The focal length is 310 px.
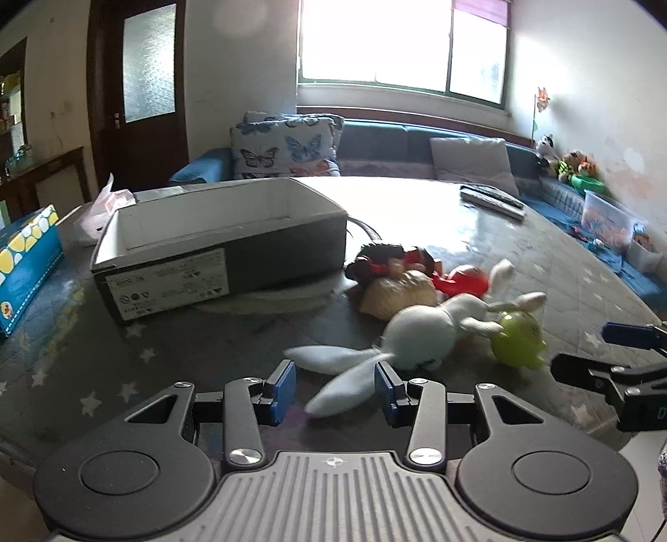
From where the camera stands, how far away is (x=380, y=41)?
6.862ft

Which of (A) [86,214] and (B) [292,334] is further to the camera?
(A) [86,214]

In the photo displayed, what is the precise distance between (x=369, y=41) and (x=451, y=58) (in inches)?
31.61

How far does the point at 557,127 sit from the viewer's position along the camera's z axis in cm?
176.9

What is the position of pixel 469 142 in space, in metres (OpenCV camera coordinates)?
(0.896, -1.019, 1.776)

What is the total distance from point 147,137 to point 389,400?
2.611 m

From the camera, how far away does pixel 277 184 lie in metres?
0.465

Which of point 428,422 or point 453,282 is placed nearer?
point 428,422

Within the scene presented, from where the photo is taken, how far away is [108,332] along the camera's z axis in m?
0.257

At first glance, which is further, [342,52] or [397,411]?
[342,52]

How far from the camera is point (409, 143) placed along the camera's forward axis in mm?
1872

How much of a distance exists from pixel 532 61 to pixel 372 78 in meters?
1.553

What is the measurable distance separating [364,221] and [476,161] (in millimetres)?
1769

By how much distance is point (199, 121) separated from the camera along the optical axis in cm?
173.4

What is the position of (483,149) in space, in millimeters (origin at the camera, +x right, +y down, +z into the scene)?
(999, -983, 1778)

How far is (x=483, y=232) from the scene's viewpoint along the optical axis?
0.496 m

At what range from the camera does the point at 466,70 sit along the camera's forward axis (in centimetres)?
224.3

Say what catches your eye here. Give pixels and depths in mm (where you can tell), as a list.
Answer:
- blue tissue box (25, 267)
- open black shoebox (271, 259): 314 mm
- white plush rabbit (421, 338): 224 mm
- pink bag (104, 204): 400 mm
- tan toy (396, 292): 275 mm
- round green toy (517, 340): 220 mm
